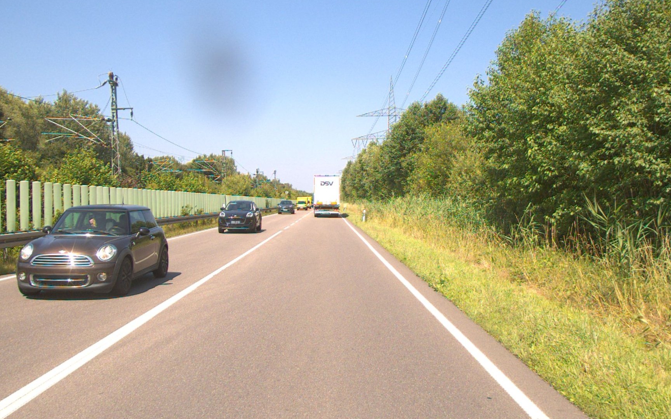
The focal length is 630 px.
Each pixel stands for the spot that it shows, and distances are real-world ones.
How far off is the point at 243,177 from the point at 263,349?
73.8 meters

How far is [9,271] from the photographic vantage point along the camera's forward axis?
1339cm

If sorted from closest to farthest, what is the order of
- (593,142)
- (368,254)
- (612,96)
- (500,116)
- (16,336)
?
(16,336), (612,96), (593,142), (368,254), (500,116)

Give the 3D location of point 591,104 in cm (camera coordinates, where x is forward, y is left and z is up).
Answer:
(1444, -591, 231)

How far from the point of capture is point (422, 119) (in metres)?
48.8

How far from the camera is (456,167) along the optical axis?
29.9 metres

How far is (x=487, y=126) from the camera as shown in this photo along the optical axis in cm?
2214

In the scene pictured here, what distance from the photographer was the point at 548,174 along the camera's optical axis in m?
18.5

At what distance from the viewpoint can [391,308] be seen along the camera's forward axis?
9.22 m

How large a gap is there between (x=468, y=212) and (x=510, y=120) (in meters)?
7.31

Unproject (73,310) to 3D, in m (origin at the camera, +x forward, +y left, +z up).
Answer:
(8.80, 3.67, -1.35)

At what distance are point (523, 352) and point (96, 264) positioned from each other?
7323mm

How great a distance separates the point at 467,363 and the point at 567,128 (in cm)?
1144

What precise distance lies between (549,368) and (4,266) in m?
12.3

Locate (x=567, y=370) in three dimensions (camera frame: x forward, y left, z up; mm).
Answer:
(5567, -2055, -1357)

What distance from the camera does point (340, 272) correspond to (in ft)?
45.9

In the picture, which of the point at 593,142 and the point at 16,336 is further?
the point at 593,142

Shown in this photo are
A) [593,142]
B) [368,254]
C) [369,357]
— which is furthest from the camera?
[368,254]

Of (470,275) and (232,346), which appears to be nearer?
(232,346)

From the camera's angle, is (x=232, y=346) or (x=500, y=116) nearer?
(x=232, y=346)

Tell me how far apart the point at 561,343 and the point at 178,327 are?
14.7 feet

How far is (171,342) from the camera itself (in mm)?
6792

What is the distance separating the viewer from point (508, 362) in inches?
242
